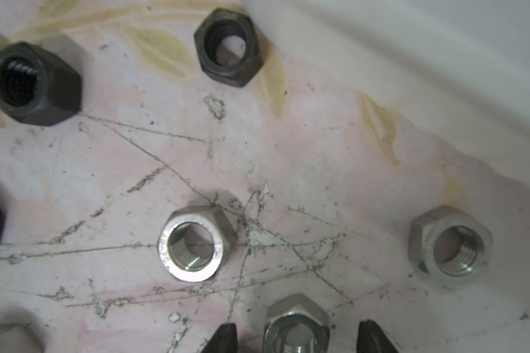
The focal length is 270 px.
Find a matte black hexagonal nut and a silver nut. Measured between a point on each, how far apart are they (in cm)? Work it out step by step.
Matte black hexagonal nut: at (31, 82), depth ≈ 10.1 cm
Silver nut: at (198, 237), depth ≈ 10.6 cm
Difference across the image ≈ 8.2 cm
Depth difference = 10.6 − 10.1 = 0.5 cm
Total distance = √(difference across the image² + depth difference²) = √(8.2² + 0.5²) = 8.2 cm
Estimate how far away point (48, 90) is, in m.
0.09
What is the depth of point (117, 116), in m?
0.10
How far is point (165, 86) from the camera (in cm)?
10.4
